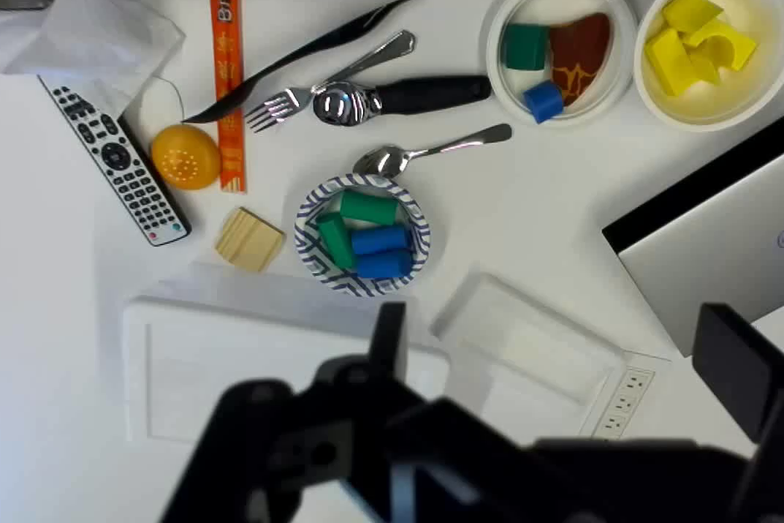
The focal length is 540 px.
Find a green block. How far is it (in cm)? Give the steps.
Position in the image: (525, 46)
Opposite edges: (501, 46), (549, 48)
Size in the image = sqrt((549 - 501)**2 + (48 - 46)**2) = 48 px
Real size ~ 4.6 cm
Distance = focal length * real size / size in the image = 540 * 4.6 / 48 = 51.8 cm
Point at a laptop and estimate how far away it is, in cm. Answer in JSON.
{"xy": [774, 230], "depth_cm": 58.9}
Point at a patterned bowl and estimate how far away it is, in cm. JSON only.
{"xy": [310, 248], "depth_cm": 60.1}
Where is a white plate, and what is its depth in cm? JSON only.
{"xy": [500, 92], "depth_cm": 54.8}
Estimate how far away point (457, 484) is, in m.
0.08
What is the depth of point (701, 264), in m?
0.61
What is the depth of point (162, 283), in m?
0.58
